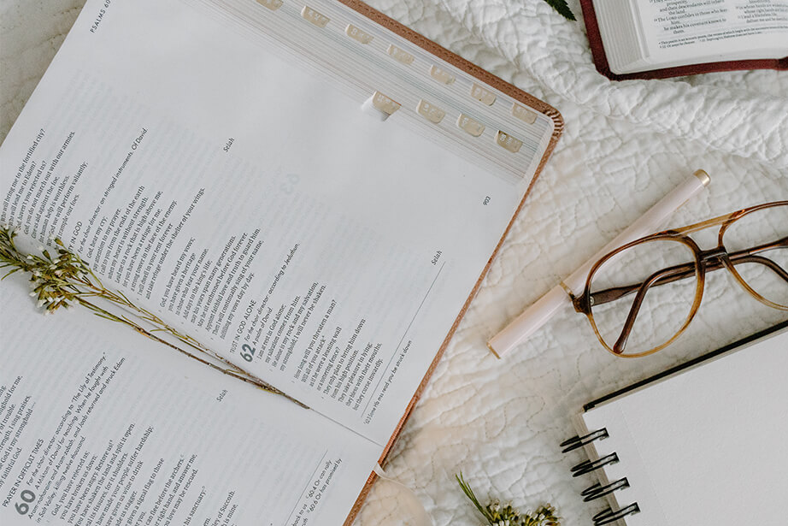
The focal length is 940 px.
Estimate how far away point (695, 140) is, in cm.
48.7
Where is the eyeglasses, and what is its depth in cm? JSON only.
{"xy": [679, 268], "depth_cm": 48.2}
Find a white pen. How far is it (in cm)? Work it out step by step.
Position in the image: (581, 273)
Edges: (492, 351), (706, 173)
Size in pixels = √((706 - 492)² + (351 - 173)²) = 278 px
Real size ≈ 14.2 cm
Distance = focal length × real size / size in pixels = 940 × 14.2 / 278 = 48.0 cm
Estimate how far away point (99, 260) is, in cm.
46.1
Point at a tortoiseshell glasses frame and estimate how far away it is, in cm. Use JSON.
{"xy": [711, 265], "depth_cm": 48.2}
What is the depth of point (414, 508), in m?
0.485
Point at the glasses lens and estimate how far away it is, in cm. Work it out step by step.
Position in the image: (643, 295)
Edges: (606, 344), (684, 244)
Size in pixels = √((684 - 606)² + (344 - 244)²) = 127 px
Real size ≈ 6.6 cm
Distance = focal length × real size / size in pixels = 940 × 6.6 / 127 = 48.9 cm
